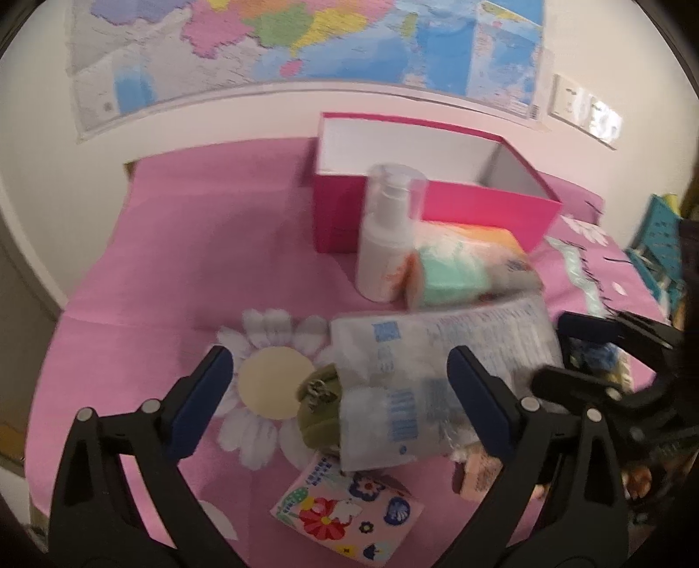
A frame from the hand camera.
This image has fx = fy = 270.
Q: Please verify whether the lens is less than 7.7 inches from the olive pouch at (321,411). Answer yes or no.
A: Yes.
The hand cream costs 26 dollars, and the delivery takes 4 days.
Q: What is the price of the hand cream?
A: The hand cream costs 26 dollars.
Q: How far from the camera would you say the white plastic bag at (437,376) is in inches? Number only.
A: 4.6
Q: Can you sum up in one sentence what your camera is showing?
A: A table with a pink floral cover holds an open box, a bottle, plastic packages and other small items, with a map on the wall behind it.
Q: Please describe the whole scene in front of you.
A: I'm looking at a table covered in a pink cloth-like sheet with large white flowers, set against a pale wall with a colourful map. On it are an open pink and white box, a clear-capped white bottle, some plastic packages, a small olive item and a flat item with a floral print. My dark gripper fingers reach in from the bottom of the view.
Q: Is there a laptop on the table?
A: No, there isn't.
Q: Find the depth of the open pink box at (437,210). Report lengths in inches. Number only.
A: 9.2
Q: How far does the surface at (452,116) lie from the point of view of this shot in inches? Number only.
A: 13.7
